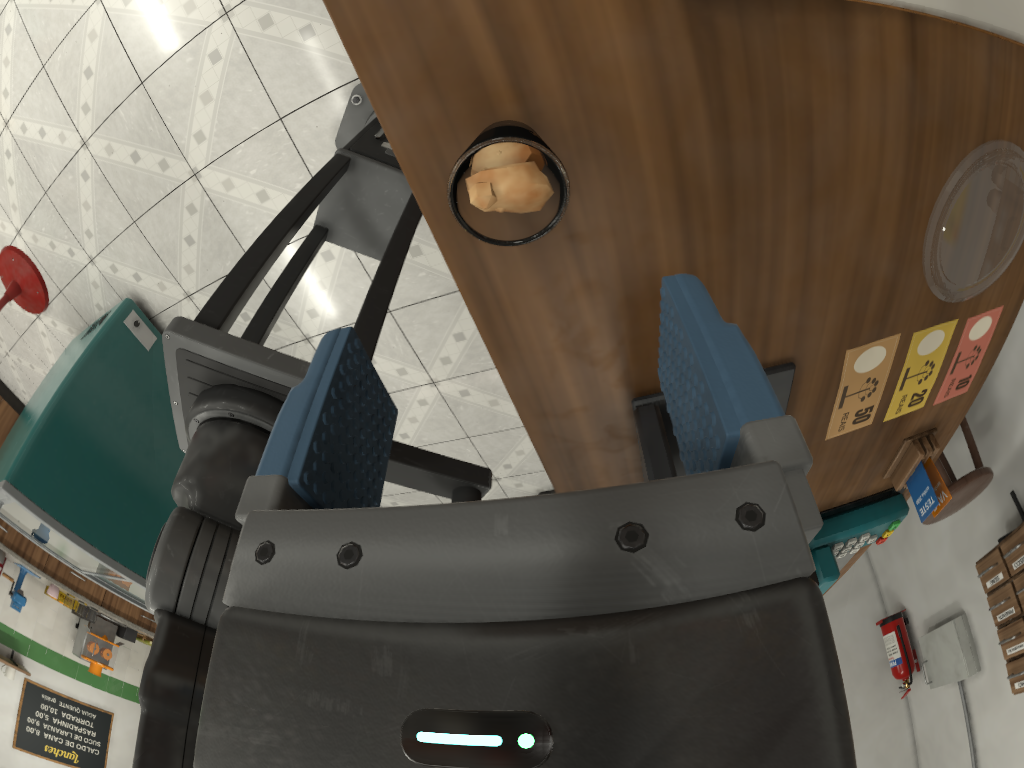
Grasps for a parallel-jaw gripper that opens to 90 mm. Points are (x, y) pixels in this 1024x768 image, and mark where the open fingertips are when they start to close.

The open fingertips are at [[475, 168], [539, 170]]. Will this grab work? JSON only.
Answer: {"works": false, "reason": "too_narrow"}

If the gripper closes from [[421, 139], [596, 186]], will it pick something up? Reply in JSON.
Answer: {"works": true}

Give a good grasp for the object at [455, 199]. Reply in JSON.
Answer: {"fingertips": [[430, 170], [585, 171]]}

